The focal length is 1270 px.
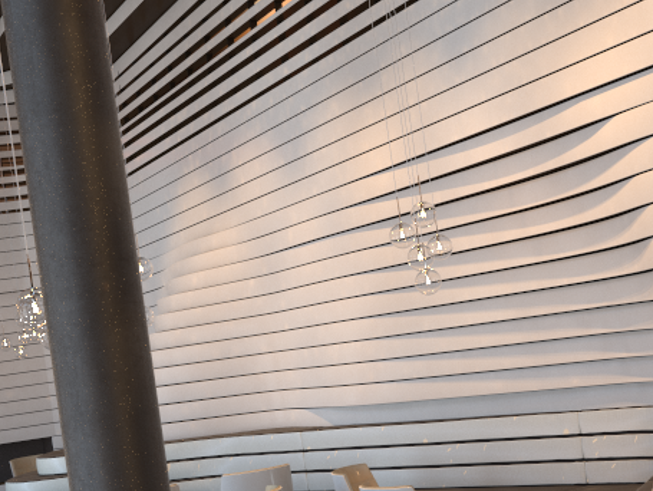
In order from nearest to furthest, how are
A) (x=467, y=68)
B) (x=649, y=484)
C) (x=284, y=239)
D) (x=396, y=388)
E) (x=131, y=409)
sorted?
(x=131, y=409) < (x=649, y=484) < (x=467, y=68) < (x=396, y=388) < (x=284, y=239)

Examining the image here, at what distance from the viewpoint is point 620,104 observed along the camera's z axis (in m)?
7.19

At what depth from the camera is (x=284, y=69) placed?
11.0 m

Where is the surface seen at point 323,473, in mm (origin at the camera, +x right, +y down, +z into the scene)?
(-24, 1949, 10730)

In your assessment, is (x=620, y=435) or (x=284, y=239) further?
(x=284, y=239)

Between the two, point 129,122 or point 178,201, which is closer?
point 178,201

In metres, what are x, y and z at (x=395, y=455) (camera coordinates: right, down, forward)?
(0.56, 1.70, 10.15)

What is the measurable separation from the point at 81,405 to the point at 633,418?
5006mm

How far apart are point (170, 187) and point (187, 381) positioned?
259 cm

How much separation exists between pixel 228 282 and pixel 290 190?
5.02ft

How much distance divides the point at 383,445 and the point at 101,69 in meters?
6.12

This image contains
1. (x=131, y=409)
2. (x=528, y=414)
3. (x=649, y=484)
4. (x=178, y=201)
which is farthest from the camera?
(x=178, y=201)

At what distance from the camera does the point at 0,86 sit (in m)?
17.0

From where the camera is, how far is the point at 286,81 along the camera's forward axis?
11.0 metres

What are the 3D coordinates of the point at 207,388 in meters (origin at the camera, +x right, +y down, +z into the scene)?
(-1.15, 1.38, 12.13)

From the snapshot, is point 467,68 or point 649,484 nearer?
point 649,484

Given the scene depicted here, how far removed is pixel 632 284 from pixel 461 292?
1.68 m

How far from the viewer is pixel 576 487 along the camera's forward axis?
8.92m

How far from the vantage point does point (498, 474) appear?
31.0 feet

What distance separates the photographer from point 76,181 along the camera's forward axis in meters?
4.70

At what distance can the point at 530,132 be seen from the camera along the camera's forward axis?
8023 mm

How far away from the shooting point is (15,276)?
16887mm

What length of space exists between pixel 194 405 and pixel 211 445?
0.61 meters
